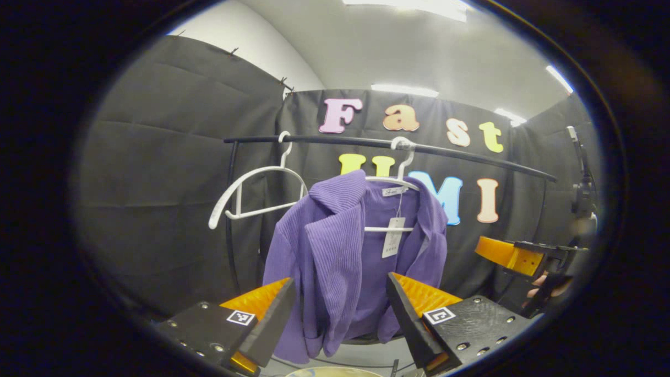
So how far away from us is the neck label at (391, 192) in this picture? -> 32.2 centimeters
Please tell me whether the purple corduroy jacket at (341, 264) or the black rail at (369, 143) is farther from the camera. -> the black rail
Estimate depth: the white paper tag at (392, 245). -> 33.1 centimeters
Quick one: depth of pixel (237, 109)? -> 84.7 centimeters
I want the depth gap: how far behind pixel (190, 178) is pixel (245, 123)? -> 30.3 centimeters
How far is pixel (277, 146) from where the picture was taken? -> 113.1 centimeters
